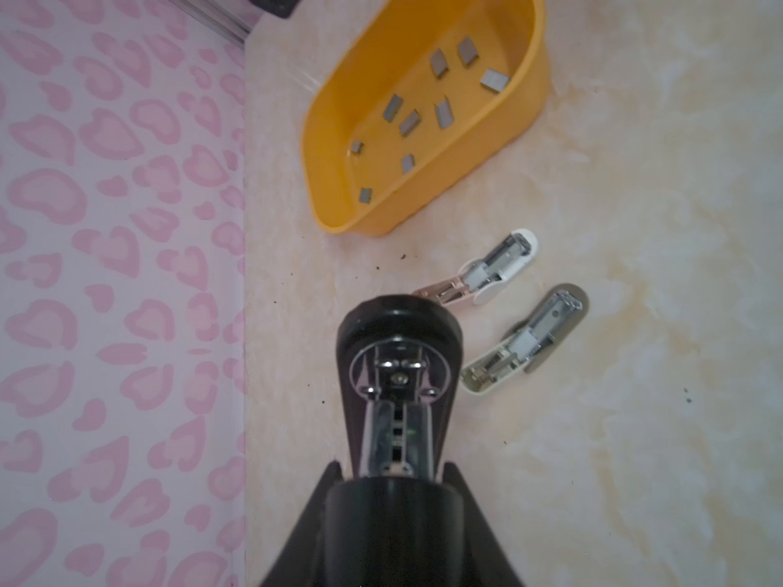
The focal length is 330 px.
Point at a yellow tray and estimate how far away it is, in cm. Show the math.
Position in the image: (383, 68)
Edges: (367, 28), (473, 168)
Size in pixels = sqrt((473 - 367)^2 + (168 - 28)^2) = 176 px
Actual size ≈ 16.7 cm
Depth = focal length * actual size / size in pixels = 330 * 16.7 / 176 = 31.3 cm
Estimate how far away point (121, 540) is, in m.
0.421
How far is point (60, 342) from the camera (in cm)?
41.3
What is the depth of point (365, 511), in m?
0.061
